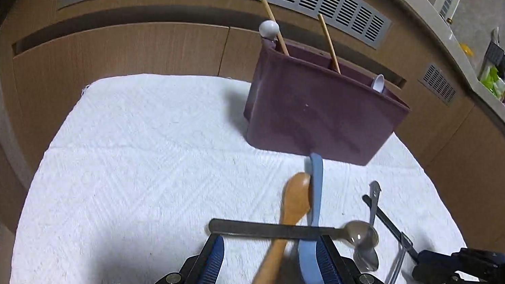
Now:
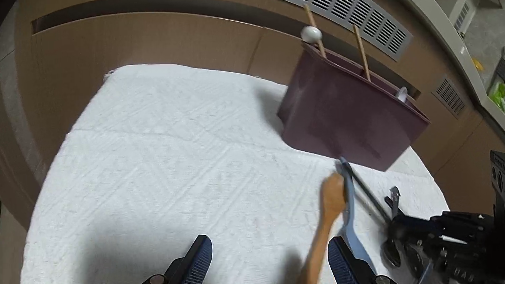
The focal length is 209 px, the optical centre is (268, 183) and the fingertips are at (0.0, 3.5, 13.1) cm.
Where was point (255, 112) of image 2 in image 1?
[219, 115]
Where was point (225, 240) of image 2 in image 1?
[174, 248]
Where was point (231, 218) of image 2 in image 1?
[182, 225]
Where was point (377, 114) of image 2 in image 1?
[350, 106]
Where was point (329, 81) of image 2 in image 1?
[289, 76]
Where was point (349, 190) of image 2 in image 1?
[315, 189]
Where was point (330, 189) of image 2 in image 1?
[293, 190]
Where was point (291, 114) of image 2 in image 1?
[252, 114]
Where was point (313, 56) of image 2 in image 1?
[267, 51]
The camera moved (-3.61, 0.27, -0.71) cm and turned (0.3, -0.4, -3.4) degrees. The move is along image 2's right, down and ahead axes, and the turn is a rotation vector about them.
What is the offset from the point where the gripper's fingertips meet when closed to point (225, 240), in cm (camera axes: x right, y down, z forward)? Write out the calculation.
Same point in image 1: (174, 248)
Lens distortion: too large to triangulate
Depth by eye ~ 13.7 cm
Right of the camera ~ -3.0 cm
Down from the camera ~ 3.9 cm
From the fingertips = (right, down, depth) - fingertips = (-3.0, 3.9, 13.7) - (0.0, 3.5, 13.1) = (-3.0, 0.4, 0.6) cm
Would the fingertips close on that exact spot? maybe
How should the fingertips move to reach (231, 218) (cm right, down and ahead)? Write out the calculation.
Same point in image 1: (182, 225)
Lens distortion: too large to triangulate
Depth by eye ~ 14.9 cm
Right of the camera = (x - centre x) * depth / focal length = (231 - 268) * 14.9 / 209 = -2.6 cm
Down from the camera = (y - centre y) * depth / focal length = (218 - 183) * 14.9 / 209 = 2.5 cm
From the fingertips = (right, down, depth) - fingertips = (-2.6, 2.5, 14.9) - (0.0, 3.5, 13.1) = (-2.6, -1.0, 1.8) cm
Would the fingertips close on that exact spot? no
